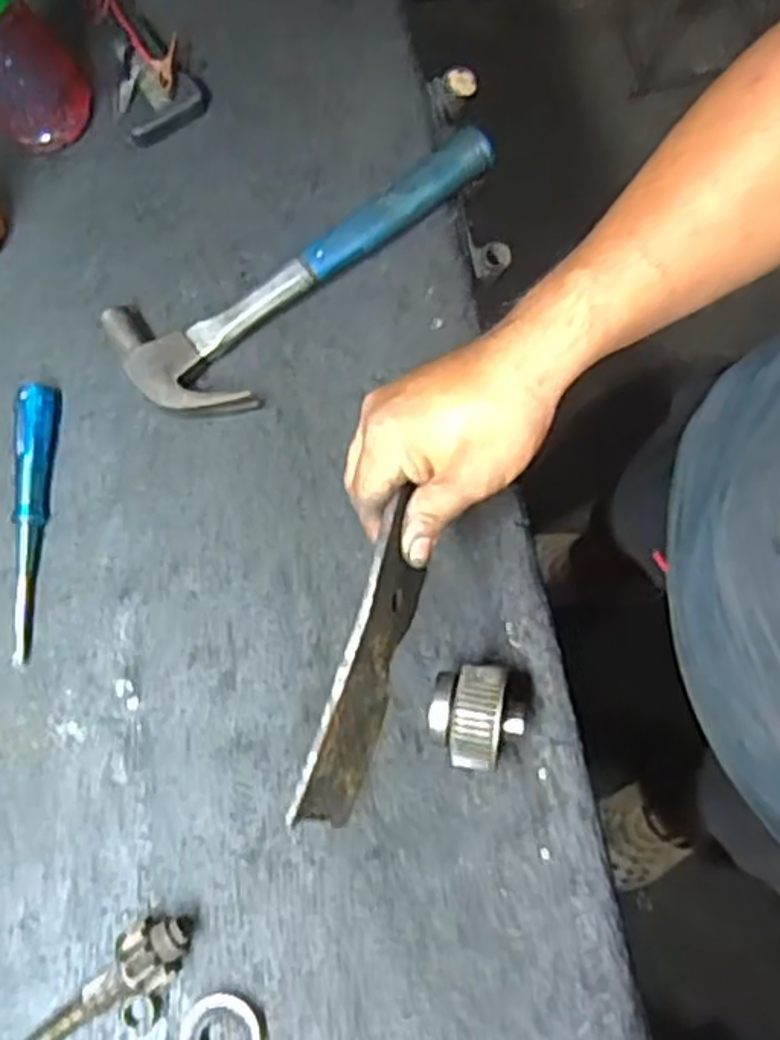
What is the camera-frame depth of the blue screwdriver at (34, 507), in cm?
64.8
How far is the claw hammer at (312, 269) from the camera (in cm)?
69.3
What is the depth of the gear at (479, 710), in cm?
56.8
